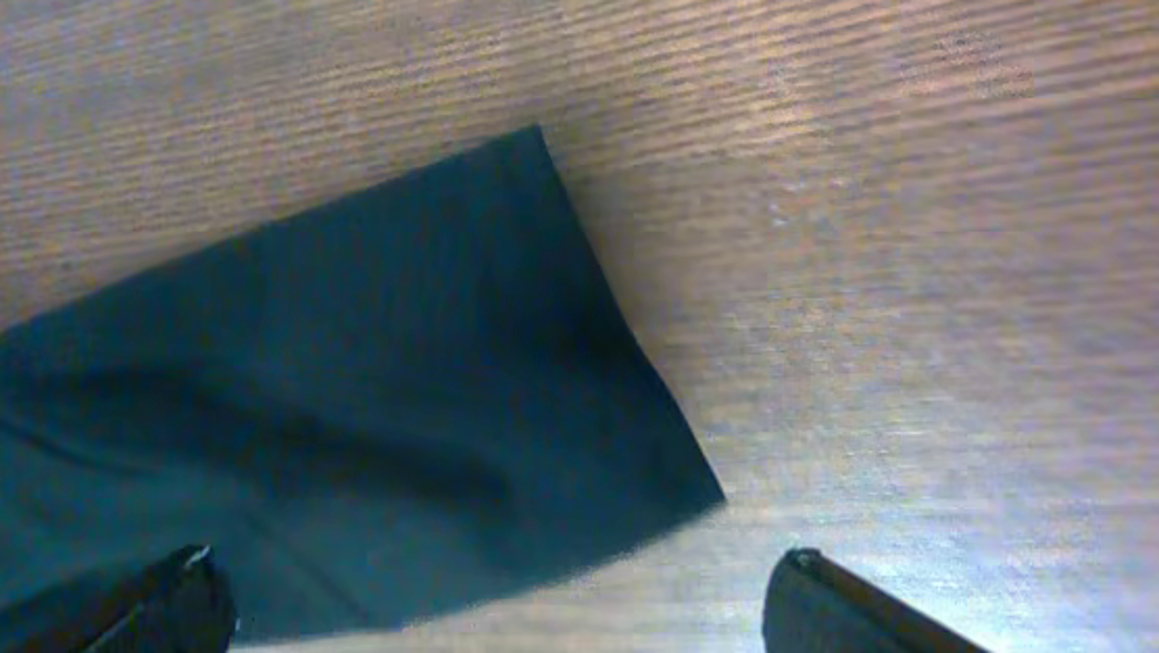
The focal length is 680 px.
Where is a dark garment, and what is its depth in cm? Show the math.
Location: (355, 401)
Endpoints: (156, 269), (292, 637)
Span in pixels = √((292 - 156)² + (637 - 269)²) = 392 px
Actual span ≈ 9.6 cm
Depth = focal length · actual span / span in pixels = 680 · 9.6 / 392 = 16.7 cm
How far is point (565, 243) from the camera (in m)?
0.147
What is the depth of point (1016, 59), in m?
0.131
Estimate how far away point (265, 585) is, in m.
0.164
